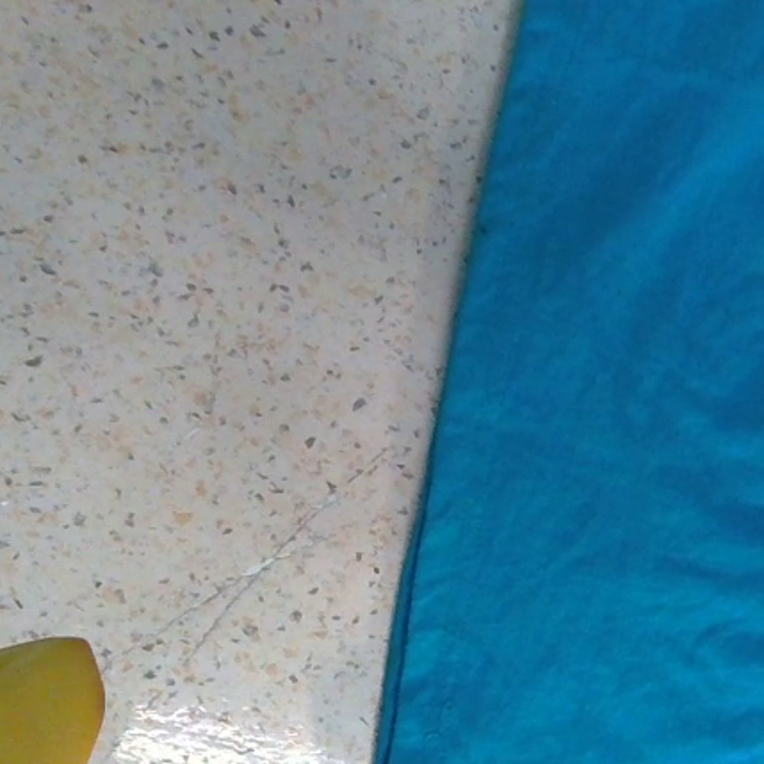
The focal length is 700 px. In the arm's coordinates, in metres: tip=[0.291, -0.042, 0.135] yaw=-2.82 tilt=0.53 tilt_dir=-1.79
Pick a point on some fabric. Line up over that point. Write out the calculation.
Fabric: pixel (715, 458)
Going straight down, the gripper lands at: (326, 528)
Offset right in the image ≈ 0.136 m
Offset up in the image ≈ 0.020 m
Image right, in the arm's axes = (cos(yaw), sin(yaw)) = (cos(-2.82), sin(-2.82)) = (-0.949, -0.316)
Image up, in the arm's axes = (-sin(yaw), cos(yaw)) = (0.316, -0.949)
Move = offset right × image right + offset up × image up = 0.136 × (-0.949, -0.316) + 0.020 × (0.316, -0.949) = (-0.123, -0.062) m
Goal = tip + move = (0.291, -0.042) + (-0.123, -0.062) = (0.168, -0.104) m
Distance to move = √((-0.123)² + (-0.062)²) = 0.138 m
Lined up already (within 0.02 m)? 0.138 ≥ 0.02, so no
